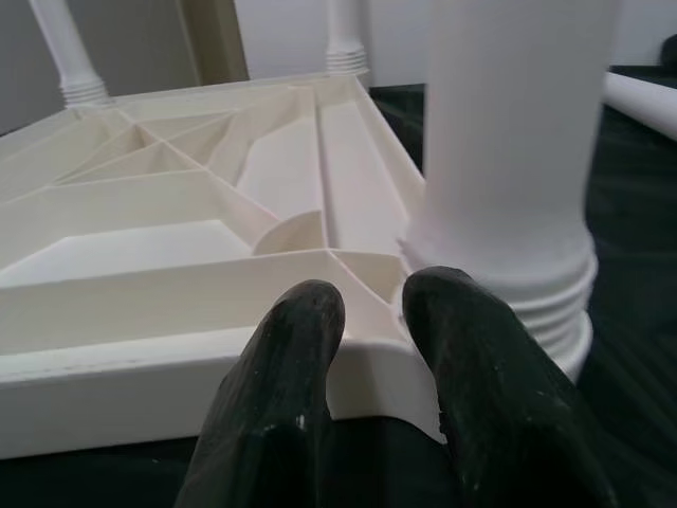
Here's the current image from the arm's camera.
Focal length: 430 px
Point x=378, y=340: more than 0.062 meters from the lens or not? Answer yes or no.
yes
